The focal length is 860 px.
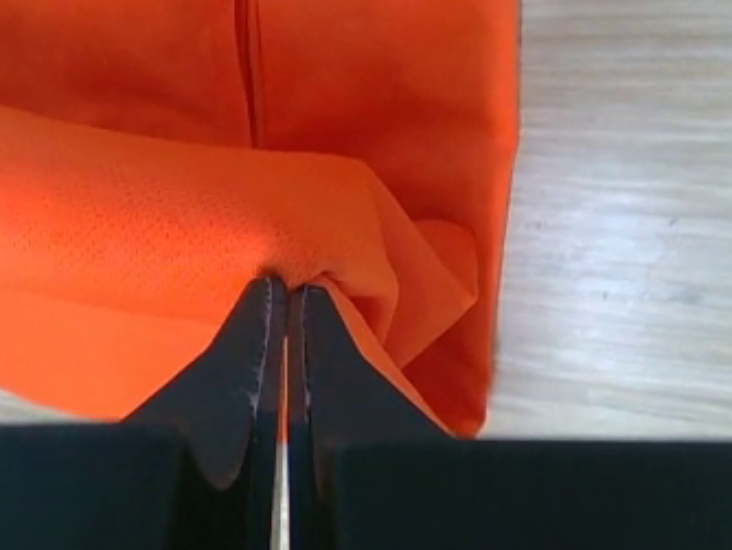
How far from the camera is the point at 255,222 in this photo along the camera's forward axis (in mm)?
152

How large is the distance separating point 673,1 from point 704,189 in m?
0.057

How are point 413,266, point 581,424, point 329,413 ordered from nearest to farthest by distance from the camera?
point 329,413 → point 413,266 → point 581,424

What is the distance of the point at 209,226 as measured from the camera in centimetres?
15.5

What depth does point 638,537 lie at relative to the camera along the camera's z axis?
0.034 meters

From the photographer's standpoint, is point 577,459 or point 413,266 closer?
point 577,459

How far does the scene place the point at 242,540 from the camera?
5.0 cm

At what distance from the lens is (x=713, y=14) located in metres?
0.244

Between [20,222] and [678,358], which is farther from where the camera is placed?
[678,358]

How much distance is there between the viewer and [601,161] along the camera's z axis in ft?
0.884

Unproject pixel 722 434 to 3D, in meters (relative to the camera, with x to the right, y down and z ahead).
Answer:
(0.114, 0.051, 0.290)

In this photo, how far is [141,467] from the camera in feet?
0.115

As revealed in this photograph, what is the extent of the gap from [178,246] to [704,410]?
0.201m

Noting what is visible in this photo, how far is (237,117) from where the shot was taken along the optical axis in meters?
0.291

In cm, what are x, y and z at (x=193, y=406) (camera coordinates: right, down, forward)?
(-1.7, 1.3, 8.7)

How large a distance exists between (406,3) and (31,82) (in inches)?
5.82

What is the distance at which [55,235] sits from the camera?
0.164m

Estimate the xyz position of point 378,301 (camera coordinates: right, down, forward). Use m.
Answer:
(0.002, 0.004, 0.156)

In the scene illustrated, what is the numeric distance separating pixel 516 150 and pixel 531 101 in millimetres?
16

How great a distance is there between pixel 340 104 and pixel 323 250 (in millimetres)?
139

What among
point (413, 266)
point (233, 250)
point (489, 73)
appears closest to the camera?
point (233, 250)

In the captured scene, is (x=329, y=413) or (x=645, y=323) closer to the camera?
(x=329, y=413)

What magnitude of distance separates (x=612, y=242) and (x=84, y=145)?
0.172 metres
